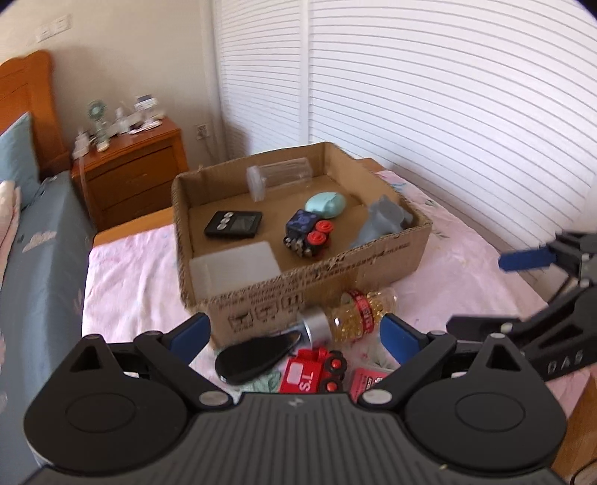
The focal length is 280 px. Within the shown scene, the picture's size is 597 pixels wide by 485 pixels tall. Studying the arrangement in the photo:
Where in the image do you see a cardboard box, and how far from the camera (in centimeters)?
(317,276), 23.4 centimeters

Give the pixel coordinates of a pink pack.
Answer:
[368,381]

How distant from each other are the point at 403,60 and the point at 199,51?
1.16m

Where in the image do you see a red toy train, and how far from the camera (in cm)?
(313, 373), 20.9 cm

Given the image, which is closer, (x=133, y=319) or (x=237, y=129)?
(x=133, y=319)

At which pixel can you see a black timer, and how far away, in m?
(233, 224), 0.351 m

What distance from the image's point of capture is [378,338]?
0.26 meters

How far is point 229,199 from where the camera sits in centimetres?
42.0

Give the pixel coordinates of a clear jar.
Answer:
[280,177]

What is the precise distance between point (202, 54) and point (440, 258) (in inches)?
57.30

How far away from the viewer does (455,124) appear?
0.43 meters

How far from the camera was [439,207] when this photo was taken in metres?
0.41

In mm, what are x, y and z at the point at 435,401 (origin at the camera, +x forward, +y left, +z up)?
(53, -34, -36)

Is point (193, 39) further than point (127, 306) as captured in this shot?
Yes

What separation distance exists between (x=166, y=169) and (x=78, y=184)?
381mm

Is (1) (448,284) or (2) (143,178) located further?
(2) (143,178)

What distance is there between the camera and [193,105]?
127.0 centimetres

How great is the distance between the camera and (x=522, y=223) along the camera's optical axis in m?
0.39

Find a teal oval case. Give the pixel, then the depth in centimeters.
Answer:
(325, 204), 34.9 centimeters

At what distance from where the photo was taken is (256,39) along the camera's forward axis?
0.82 m

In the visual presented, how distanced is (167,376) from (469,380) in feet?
0.28

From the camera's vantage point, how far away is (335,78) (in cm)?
62.3

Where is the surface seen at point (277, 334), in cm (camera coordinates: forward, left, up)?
(25.9, 1.7, -8.1)
